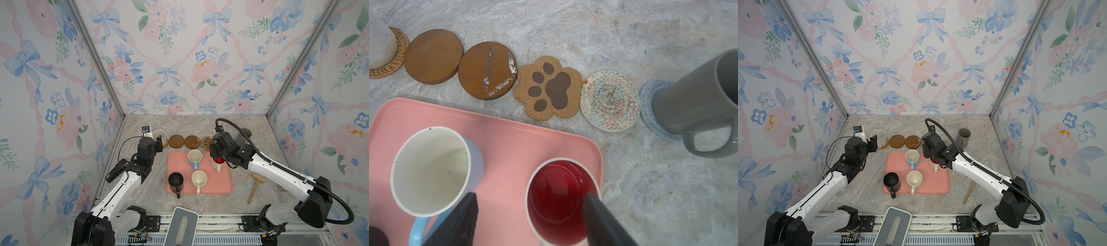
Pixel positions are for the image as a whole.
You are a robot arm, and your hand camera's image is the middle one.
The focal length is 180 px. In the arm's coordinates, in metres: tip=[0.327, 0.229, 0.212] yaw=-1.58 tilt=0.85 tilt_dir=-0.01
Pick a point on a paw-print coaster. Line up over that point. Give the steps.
Paw-print coaster: at (548, 89)
Where the gripper would land: (533, 187)
Gap right in the image: about 0.028 m
Gap up in the image: about 0.155 m
Image right, in the arm's axes = (cos(yaw), sin(yaw)) = (cos(-1.58), sin(-1.58)) = (-0.009, -1.000)
Image up, in the arm's axes = (-sin(yaw), cos(yaw)) = (1.000, -0.009)
Move = gap right * image right + gap up * image up = 0.028 * (-0.009, -1.000) + 0.155 * (1.000, -0.009) = (0.155, -0.029) m
New position = tip + move = (0.327, 0.229) + (0.155, -0.029) = (0.482, 0.200) m
Distance to move = sqrt(0.155^2 + (-0.029)^2) = 0.158 m
Lined up already (within 0.02 m)? 0.158 >= 0.02, so no
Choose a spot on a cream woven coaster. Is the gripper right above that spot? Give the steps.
Cream woven coaster: at (608, 100)
Where the gripper would land: (533, 187)
Gap right in the image: about 0.136 m
Gap up in the image: about 0.134 m
Image right, in the arm's axes = (cos(yaw), sin(yaw)) = (cos(-1.58), sin(-1.58)) = (-0.009, -1.000)
Image up, in the arm's axes = (-sin(yaw), cos(yaw)) = (1.000, -0.009)
Move = gap right * image right + gap up * image up = 0.136 * (-0.009, -1.000) + 0.134 * (1.000, -0.009) = (0.133, -0.137) m
New position = tip + move = (0.327, 0.229) + (0.133, -0.137) = (0.460, 0.092) m
Distance to move = sqrt(0.133^2 + (-0.137)^2) = 0.191 m
Lined up (within 0.02 m)? 0.191 >= 0.02, so no
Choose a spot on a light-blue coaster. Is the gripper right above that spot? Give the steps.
Light-blue coaster: at (650, 96)
Where the gripper would land: (533, 187)
Gap right in the image: about 0.213 m
Gap up in the image: about 0.142 m
Image right, in the arm's axes = (cos(yaw), sin(yaw)) = (cos(-1.58), sin(-1.58)) = (-0.009, -1.000)
Image up, in the arm's axes = (-sin(yaw), cos(yaw)) = (1.000, -0.009)
Move = gap right * image right + gap up * image up = 0.213 * (-0.009, -1.000) + 0.142 * (1.000, -0.009) = (0.140, -0.214) m
New position = tip + move = (0.327, 0.229) + (0.140, -0.214) = (0.467, 0.015) m
Distance to move = sqrt(0.140^2 + (-0.214)^2) = 0.256 m
Lined up (within 0.02 m)? 0.256 >= 0.02, so no
